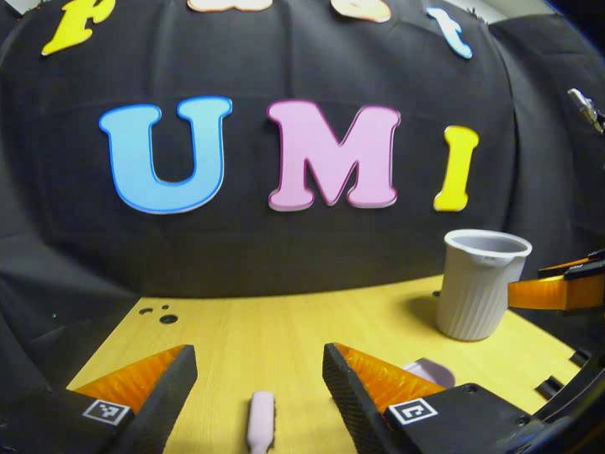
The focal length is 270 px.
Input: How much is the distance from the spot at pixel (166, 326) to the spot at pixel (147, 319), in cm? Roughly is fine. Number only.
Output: 7
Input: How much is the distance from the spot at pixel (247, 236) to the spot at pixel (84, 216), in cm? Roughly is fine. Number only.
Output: 46
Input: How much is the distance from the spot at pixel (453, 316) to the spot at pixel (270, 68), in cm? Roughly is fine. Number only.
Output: 76
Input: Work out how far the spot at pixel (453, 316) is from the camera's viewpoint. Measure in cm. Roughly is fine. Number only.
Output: 51
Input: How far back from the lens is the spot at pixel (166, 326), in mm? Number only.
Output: 573
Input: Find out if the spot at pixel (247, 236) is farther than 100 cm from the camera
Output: No.
